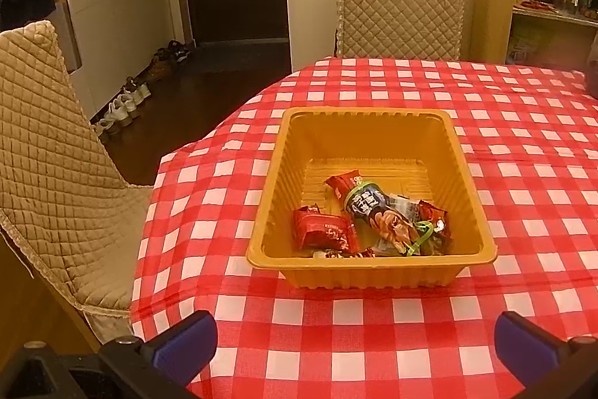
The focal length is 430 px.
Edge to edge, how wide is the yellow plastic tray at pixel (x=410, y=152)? 21.1 cm
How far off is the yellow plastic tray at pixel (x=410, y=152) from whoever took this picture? 55.8 cm
